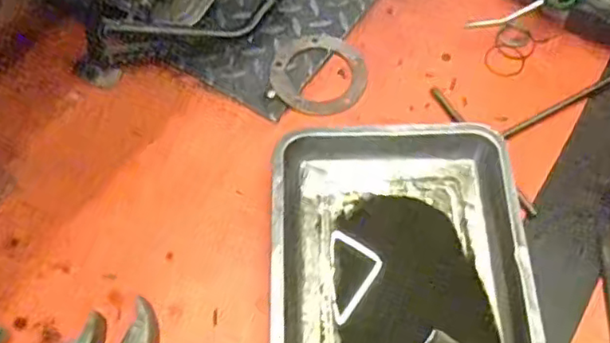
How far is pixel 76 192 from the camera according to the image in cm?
70.5

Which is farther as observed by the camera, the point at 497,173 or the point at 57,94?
the point at 57,94

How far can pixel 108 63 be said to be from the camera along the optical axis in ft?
2.528

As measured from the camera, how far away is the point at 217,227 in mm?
693

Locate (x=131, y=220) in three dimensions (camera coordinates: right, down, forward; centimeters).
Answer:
(-19.3, 5.5, 69.5)

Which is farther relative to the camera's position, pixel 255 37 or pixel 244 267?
pixel 255 37

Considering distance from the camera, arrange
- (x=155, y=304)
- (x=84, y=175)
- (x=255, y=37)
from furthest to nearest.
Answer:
(x=255, y=37), (x=84, y=175), (x=155, y=304)

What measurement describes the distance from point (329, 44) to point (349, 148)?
0.175m

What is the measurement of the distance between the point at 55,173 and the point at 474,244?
0.474 m

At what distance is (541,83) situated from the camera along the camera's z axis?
2.521ft

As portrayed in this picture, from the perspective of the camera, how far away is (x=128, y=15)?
766 mm

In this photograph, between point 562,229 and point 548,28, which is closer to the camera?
point 562,229

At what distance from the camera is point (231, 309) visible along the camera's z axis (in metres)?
0.629

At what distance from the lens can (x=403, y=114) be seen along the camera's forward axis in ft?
2.477

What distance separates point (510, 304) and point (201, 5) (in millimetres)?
536

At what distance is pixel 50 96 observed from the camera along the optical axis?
2.491ft

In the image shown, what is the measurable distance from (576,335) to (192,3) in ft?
2.005

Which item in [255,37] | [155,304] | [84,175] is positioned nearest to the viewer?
[155,304]

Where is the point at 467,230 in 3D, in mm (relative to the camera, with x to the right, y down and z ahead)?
(178, 64, 664)

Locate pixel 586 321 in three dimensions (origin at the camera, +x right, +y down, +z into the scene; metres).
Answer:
(0.287, 0.154, 0.610)

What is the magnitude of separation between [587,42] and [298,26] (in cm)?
37.5

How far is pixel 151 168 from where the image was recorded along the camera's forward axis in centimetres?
72.5

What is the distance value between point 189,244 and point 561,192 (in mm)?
425
